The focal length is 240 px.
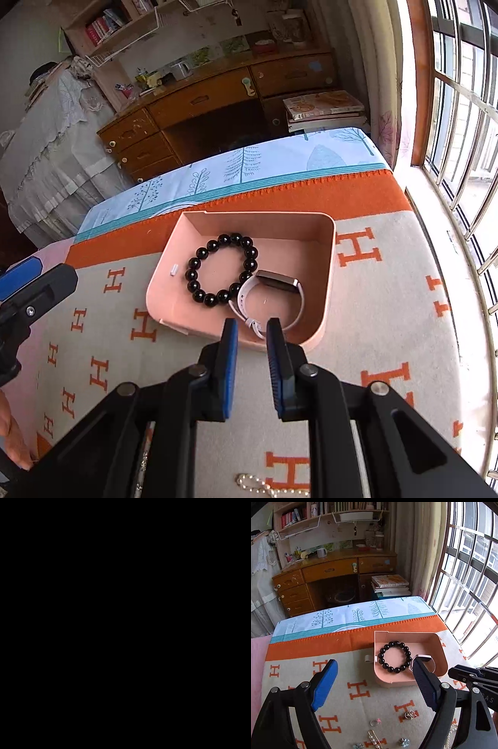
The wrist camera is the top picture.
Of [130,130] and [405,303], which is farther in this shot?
[130,130]

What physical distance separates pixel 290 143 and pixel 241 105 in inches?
33.12

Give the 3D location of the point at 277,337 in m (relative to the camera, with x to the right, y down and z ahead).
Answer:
(0.013, 0.038, 0.095)

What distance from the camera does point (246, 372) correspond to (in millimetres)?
197

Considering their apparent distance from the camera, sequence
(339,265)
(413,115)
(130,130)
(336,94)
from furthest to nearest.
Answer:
(130,130) → (336,94) → (413,115) → (339,265)

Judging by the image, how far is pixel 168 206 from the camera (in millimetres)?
382

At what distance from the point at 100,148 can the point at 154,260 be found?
1205 millimetres

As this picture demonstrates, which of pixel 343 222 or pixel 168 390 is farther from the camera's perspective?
pixel 343 222

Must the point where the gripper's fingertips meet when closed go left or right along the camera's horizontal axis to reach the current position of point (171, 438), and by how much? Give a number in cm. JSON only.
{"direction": "left", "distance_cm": 2.2}

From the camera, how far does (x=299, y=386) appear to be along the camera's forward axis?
6.9 cm

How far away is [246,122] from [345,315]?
4.313ft

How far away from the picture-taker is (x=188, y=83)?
78.5cm

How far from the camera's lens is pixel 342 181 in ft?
0.939

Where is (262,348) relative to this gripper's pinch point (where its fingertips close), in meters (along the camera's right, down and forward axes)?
(0.008, 0.034, 0.046)

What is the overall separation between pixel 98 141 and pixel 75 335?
1.219 metres

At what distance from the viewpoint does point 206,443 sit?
0.164 m

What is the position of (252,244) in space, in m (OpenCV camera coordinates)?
(0.004, -0.004, 0.263)

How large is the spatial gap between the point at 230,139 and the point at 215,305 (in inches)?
51.08

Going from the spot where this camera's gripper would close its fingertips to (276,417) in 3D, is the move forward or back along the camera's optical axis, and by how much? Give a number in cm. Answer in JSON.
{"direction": "forward", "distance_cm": 3.8}

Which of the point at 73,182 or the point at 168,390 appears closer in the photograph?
the point at 168,390

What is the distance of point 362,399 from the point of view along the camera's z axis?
0.195 ft

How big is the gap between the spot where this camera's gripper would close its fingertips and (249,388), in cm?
10.3

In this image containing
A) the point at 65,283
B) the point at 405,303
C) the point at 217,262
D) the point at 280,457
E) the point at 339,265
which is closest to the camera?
the point at 65,283

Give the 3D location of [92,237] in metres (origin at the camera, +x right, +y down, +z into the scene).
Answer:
(-0.342, -0.030, 0.432)

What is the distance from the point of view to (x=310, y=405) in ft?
0.198

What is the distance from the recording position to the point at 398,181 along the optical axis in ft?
1.949

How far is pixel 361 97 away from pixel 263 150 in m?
0.584
